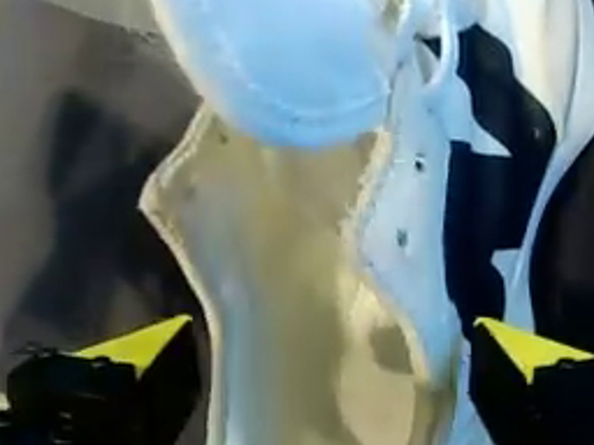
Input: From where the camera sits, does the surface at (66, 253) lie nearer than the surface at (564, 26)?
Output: no
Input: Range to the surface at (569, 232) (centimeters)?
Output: roughly 16.3 cm
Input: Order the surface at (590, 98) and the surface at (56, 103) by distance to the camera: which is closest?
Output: the surface at (590, 98)
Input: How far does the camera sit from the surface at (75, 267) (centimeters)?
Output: roughly 40.8 cm
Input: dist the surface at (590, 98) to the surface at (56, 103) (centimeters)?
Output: roughly 46.9 cm
